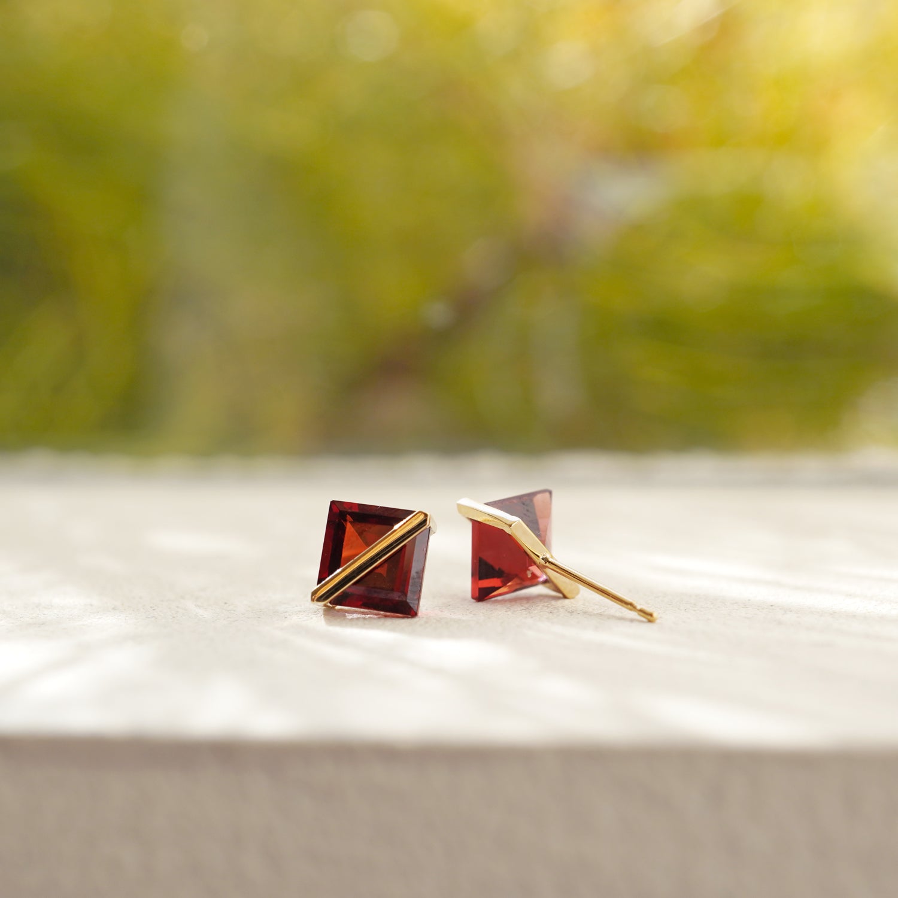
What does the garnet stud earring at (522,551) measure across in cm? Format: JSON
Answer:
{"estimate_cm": 0.9}
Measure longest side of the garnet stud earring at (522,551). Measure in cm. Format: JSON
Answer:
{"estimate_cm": 1.6}
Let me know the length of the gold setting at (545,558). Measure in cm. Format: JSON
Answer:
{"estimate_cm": 1.6}
